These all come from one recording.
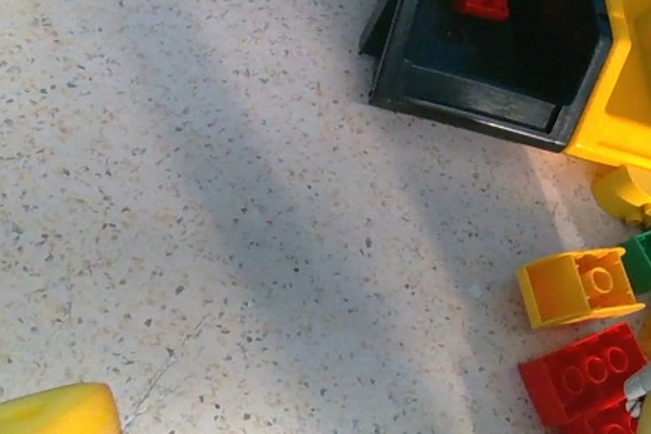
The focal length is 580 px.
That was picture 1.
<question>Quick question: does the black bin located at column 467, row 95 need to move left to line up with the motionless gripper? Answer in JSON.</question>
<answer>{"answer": true}</answer>
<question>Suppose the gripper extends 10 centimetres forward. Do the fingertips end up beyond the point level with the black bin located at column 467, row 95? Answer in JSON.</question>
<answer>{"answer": false}</answer>
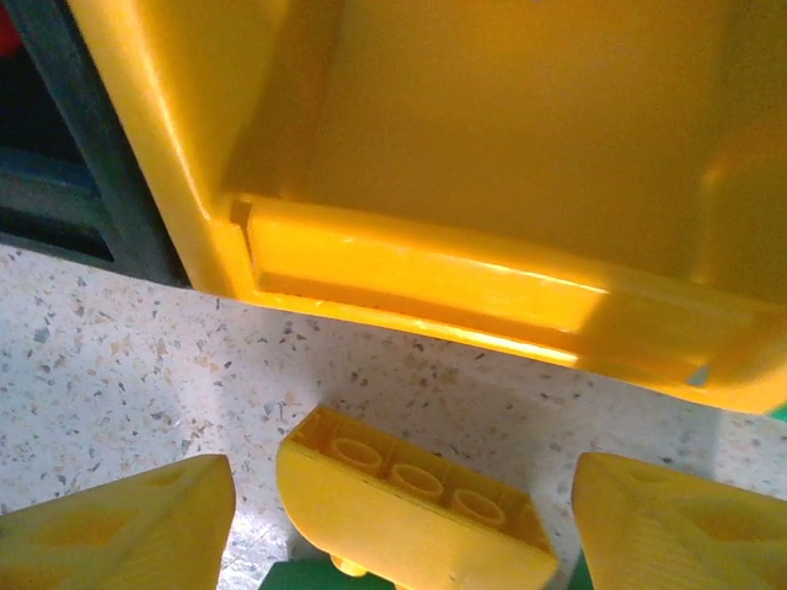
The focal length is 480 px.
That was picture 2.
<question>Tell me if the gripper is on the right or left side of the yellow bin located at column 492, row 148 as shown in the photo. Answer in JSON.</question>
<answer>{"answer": "left"}</answer>
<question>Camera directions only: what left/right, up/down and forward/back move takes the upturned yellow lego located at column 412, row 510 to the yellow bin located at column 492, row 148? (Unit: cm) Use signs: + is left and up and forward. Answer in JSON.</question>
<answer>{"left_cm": -2.1, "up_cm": 8.4, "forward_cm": 2.3}</answer>
